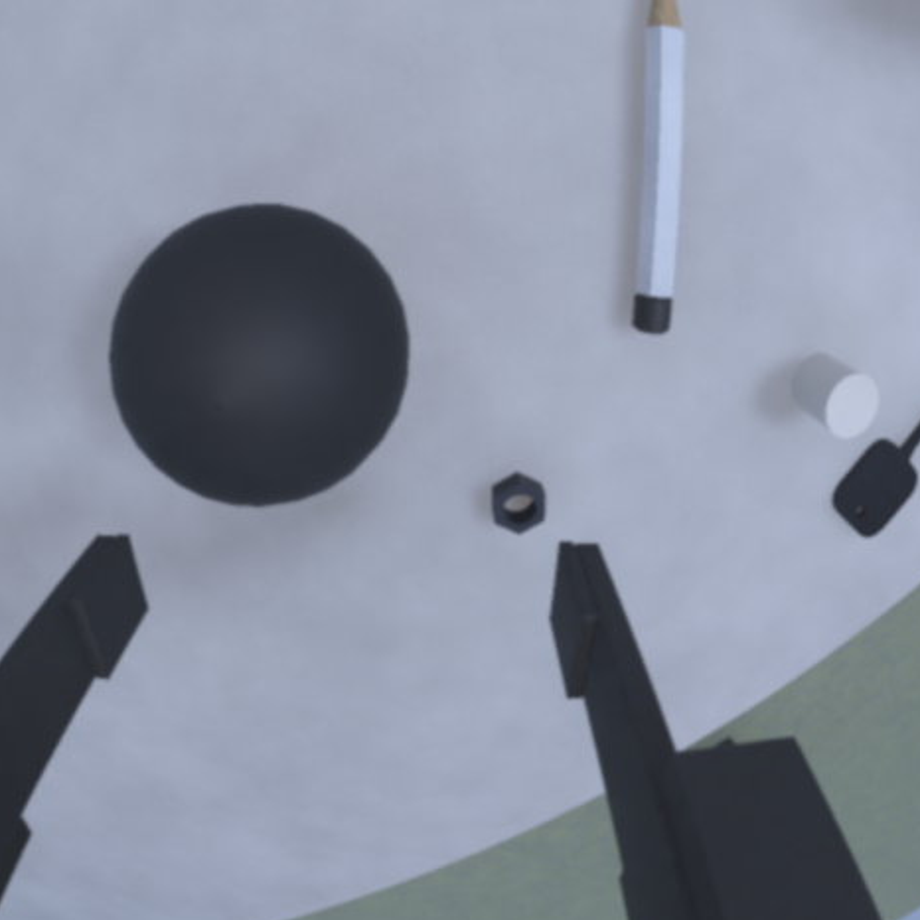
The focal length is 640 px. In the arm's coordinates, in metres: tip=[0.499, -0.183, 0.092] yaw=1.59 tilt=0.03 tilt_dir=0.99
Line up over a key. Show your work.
Key: pixel (883, 476)
Where the gripper would land: (364, 440)
Gap right in the image ≈ 0.152 m
Gap up in the image ≈ -0.010 m
Image right, in the arm's axes = (cos(yaw), sin(yaw)) = (cos(1.59), sin(1.59)) = (-0.019, 1.000)
Image up, in the arm's axes = (-sin(yaw), cos(yaw)) = (-1.000, -0.019)
Move = gap right × image right + gap up × image up = 0.152 × (-0.019, 1.000) + (-0.010) × (-1.000, -0.019) = (0.007, 0.152) m
Target = tip + move = (0.499, -0.183) + (0.007, 0.152) = (0.506, -0.031) m
Distance to move = √(0.007² + 0.152²) = 0.152 m
Lined up before moving (within 0.02 m)? 0.152 ≥ 0.02, so no
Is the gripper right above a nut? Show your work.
Nut: pixel (520, 516)
Where the gripper would land: (364, 440)
Gap right in the image ≈ 0.039 m
Gap up in the image ≈ -0.020 m
Image right, in the arm's axes = (cos(yaw), sin(yaw)) = (cos(1.59), sin(1.59)) = (-0.019, 1.000)
Image up, in the arm's axes = (-sin(yaw), cos(yaw)) = (-1.000, -0.019)
Move = gap right × image right + gap up × image up = 0.039 × (-0.019, 1.000) + (-0.020) × (-1.000, -0.019) = (0.019, 0.039) m
Target = tip + move = (0.499, -0.183) + (0.019, 0.039) = (0.518, -0.144) m
Distance to move = √(0.019² + 0.039²) = 0.043 m
Lined up (within 0.02 m)? 0.043 ≥ 0.02, so no
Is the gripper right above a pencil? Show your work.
Pencil: pixel (660, 168)
Where the gripper would land: (364, 440)
Gap right in the image ≈ 0.064 m
Gap up in the image ≈ 0.067 m
Image right, in the arm's axes = (cos(yaw), sin(yaw)) = (cos(1.59), sin(1.59)) = (-0.019, 1.000)
Image up, in the arm's axes = (-sin(yaw), cos(yaw)) = (-1.000, -0.019)
Move = gap right × image right + gap up × image up = 0.064 × (-0.019, 1.000) + 0.067 × (-1.000, -0.019) = (-0.068, 0.063) m
Target = tip + move = (0.499, -0.183) + (-0.068, 0.063) = (0.431, -0.120) m
Distance to move = √((-0.068)² + 0.063²) = 0.093 m
Lined up (within 0.02 m)? 0.093 ≥ 0.02, so no
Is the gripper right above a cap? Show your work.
Cap: pixel (836, 393)
Where the gripper would land: (364, 440)
Gap right in the image ≈ 0.112 m
Gap up in the image ≈ 0.020 m
Image right, in the arm's axes = (cos(yaw), sin(yaw)) = (cos(1.59), sin(1.59)) = (-0.019, 1.000)
Image up, in the arm's axes = (-sin(yaw), cos(yaw)) = (-1.000, -0.019)
Move = gap right × image right + gap up × image up = 0.112 × (-0.019, 1.000) + 0.020 × (-1.000, -0.019) = (-0.022, 0.112) m
Target = tip + move = (0.499, -0.183) + (-0.022, 0.112) = (0.477, -0.071) m
Distance to move = √((-0.022)² + 0.112²) = 0.114 m
Lined up (within 0.02 m)? 0.114 ≥ 0.02, so no
